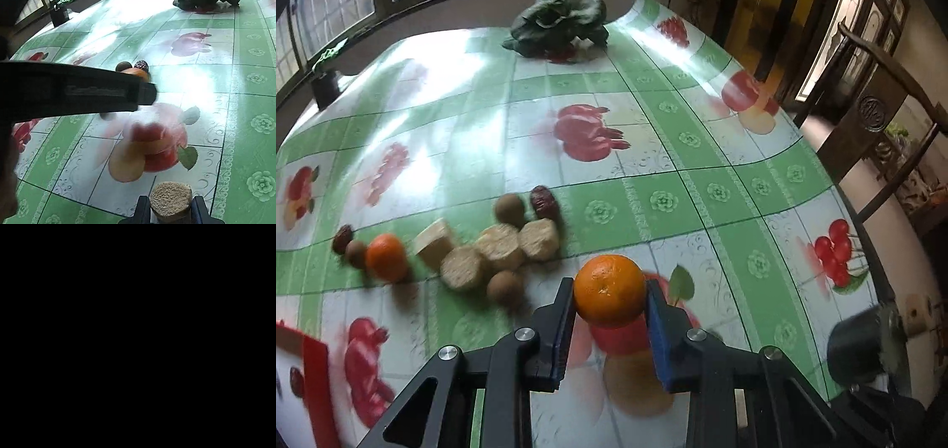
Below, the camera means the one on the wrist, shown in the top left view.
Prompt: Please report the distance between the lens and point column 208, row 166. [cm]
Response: 13.9 cm

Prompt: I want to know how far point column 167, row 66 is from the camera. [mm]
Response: 264 mm

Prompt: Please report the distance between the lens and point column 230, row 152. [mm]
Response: 141 mm

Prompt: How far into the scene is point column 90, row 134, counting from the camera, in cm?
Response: 21.4 cm

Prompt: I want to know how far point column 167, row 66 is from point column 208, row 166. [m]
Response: 0.161 m

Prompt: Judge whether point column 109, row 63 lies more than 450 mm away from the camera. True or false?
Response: false

